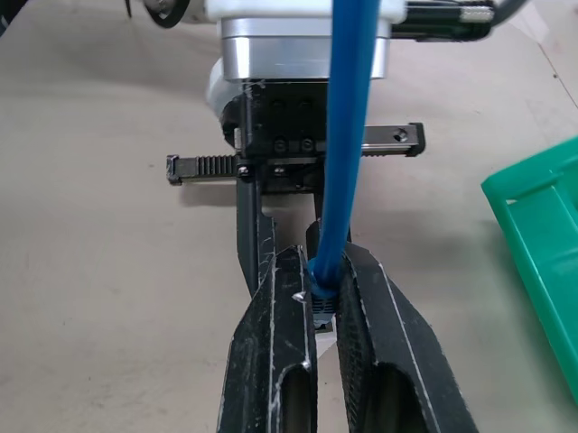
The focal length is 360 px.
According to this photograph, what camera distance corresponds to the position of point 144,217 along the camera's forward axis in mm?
162

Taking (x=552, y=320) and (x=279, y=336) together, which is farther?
(x=552, y=320)

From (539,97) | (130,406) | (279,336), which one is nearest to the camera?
(279,336)

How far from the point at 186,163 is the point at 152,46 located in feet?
0.357

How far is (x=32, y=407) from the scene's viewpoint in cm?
12.1

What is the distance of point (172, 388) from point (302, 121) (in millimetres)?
108

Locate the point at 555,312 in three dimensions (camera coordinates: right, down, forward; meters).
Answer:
(0.113, 0.040, 0.146)

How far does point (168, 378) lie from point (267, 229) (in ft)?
0.219

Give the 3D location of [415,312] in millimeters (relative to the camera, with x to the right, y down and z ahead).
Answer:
(25, 18, 68)

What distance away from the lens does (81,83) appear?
0.199m

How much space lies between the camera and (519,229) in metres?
0.163

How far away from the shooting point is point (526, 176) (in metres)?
0.157

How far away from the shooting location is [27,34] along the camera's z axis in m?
0.214

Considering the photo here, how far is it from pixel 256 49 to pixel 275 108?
0.023 meters

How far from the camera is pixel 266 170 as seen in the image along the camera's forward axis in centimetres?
13.9

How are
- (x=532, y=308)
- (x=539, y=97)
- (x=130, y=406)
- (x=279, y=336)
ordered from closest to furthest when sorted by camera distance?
1. (x=279, y=336)
2. (x=130, y=406)
3. (x=532, y=308)
4. (x=539, y=97)

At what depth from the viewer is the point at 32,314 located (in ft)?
0.447

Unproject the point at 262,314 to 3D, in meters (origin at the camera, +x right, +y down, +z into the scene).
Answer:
(-0.004, 0.019, 0.068)

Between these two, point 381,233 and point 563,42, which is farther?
point 563,42

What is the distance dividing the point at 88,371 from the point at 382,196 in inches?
5.92

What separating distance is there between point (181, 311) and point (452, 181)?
0.154m

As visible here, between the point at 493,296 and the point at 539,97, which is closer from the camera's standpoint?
the point at 493,296

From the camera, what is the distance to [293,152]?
126 millimetres
